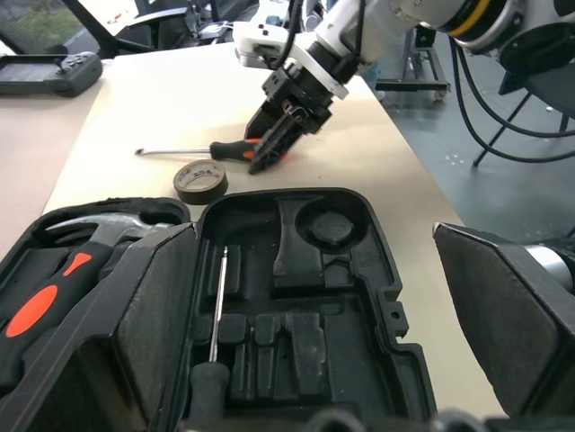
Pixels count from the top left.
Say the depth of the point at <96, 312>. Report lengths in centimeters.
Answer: 6.1 centimeters
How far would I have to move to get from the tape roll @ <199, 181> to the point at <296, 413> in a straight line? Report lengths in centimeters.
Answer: 23.8 centimeters
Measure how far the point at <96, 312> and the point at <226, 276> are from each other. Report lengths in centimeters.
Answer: 19.7 centimeters
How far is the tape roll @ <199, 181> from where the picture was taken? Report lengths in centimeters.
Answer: 35.9 centimeters
